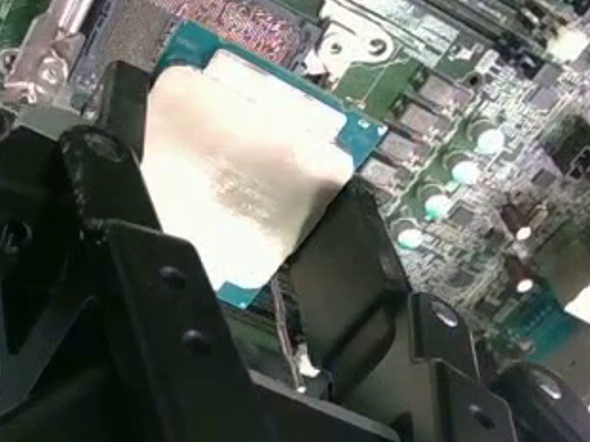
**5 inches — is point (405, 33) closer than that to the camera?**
Nope.

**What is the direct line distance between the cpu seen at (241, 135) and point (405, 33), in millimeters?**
Around 102 millimeters.

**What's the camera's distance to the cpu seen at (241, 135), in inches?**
Around 5.6 inches.

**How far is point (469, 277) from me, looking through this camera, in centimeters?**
Around 27.8 centimeters.

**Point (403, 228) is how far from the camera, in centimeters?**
Around 25.6 centimeters.

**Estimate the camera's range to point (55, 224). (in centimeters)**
Around 10.0 centimeters.

